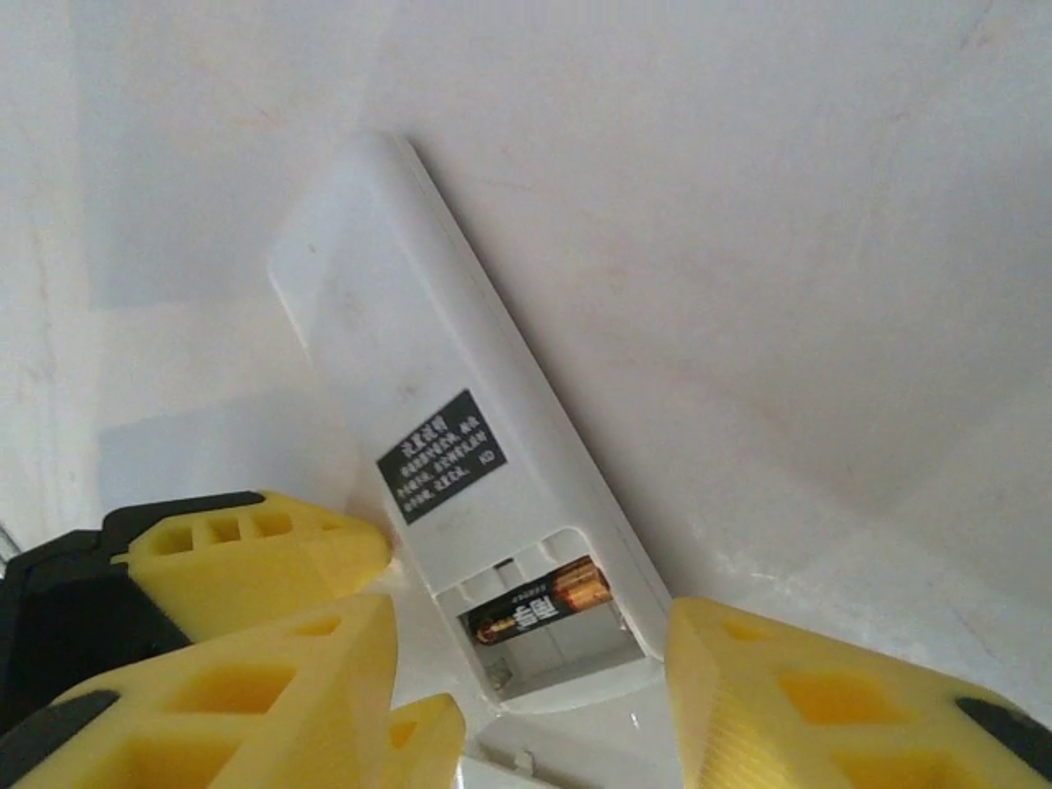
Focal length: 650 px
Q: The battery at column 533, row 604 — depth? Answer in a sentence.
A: That's 138 millimetres.
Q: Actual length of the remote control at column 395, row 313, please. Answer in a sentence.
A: I make the remote control at column 395, row 313 about 128 millimetres.
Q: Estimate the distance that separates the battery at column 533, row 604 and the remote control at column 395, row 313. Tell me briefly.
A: Looks like 70 millimetres.
